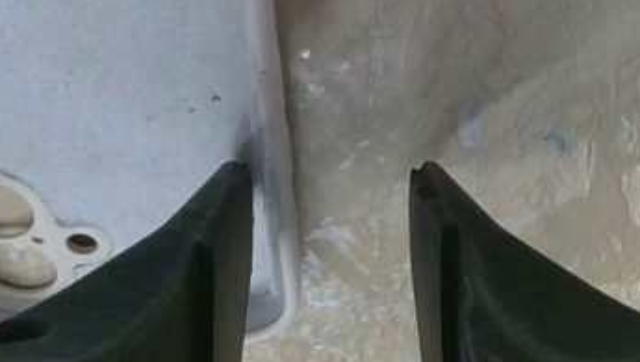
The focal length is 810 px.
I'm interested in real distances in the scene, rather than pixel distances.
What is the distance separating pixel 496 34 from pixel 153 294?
78 mm

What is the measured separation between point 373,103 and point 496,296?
0.066 meters

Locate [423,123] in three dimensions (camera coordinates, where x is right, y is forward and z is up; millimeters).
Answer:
(19, 150, 11)

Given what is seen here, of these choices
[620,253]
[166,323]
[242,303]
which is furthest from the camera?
[620,253]

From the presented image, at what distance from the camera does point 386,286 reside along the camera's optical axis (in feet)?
0.585

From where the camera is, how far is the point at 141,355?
0.072 m

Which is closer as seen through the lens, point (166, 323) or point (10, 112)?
point (166, 323)

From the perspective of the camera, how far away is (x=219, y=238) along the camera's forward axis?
11.2cm

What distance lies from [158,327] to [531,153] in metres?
0.095

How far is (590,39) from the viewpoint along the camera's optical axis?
0.138m

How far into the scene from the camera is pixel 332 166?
0.156 metres

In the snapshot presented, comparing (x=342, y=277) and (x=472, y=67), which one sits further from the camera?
(x=342, y=277)

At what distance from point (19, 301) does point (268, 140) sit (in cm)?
7.2

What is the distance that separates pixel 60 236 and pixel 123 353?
10.8cm

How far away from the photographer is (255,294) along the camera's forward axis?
0.177 m

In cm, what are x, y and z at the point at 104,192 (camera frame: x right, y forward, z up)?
(-4.2, 16.0, -0.2)

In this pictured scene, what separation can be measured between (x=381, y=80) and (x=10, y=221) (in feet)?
0.268

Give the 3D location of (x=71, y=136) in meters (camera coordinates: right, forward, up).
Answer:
(-0.046, 0.151, 0.008)

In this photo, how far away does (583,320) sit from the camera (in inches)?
3.08

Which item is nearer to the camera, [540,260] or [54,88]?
[540,260]

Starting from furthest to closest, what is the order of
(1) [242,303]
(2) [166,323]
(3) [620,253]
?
(3) [620,253], (1) [242,303], (2) [166,323]

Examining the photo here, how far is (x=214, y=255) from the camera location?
106 millimetres

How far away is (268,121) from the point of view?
0.147 m
